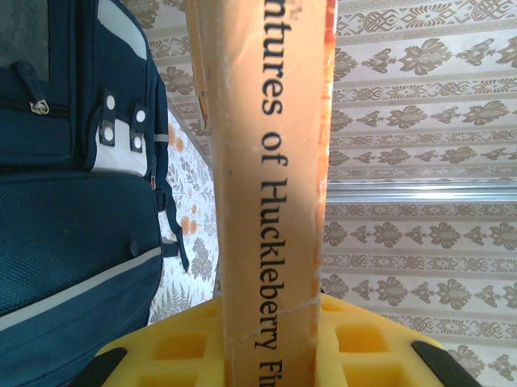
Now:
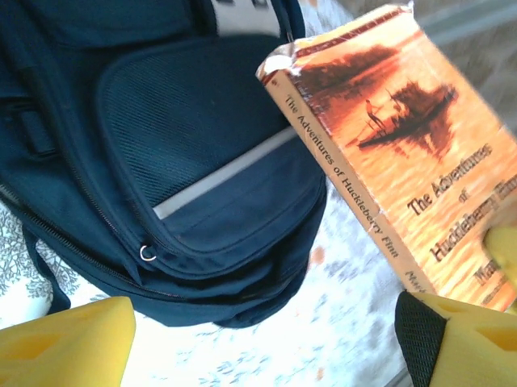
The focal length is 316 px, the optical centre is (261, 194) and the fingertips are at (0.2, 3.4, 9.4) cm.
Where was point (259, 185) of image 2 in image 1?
[85, 314]
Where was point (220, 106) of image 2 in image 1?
[72, 234]
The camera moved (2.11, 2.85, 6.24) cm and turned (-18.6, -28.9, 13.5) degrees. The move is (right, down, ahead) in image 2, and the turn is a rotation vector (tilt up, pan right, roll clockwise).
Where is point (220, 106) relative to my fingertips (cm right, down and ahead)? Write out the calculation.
In image 1: (72, 234)
Lens distortion: small
Corrected for the turn = (72, 234) rotated by (18.6, 28.9, -13.5) degrees = (251, 151)
Disparity in y = 151 − 106 = 45 px
Pixels from centre = 151 − 194 = -43 px
Depth = (focal length × move down − pixels from centre × move ahead) ÷ disparity = (316 × 2.85 − (-43) × 6.24) ÷ 45 = (900.6 − (-268.32)) ÷ 45 = 1168.92 ÷ 45 = 26.0 cm
Right of the camera = (x − centre x) × depth ÷ focal length = (220 − 261) × 26.0 ÷ 316 = -3.4 cm
Down from the camera = (y − centre y) × depth ÷ focal length = (106 − 194) × 26.0 ÷ 316 = -7.2 cm
Offset = (right, down, depth) − fingertips = (-3.4, -7.2, 26.0) − (0.2, 3.4, 9.4) = (-3.6, -10.6, 16.6) cm
If I closed now, would that point be between the fingertips? no
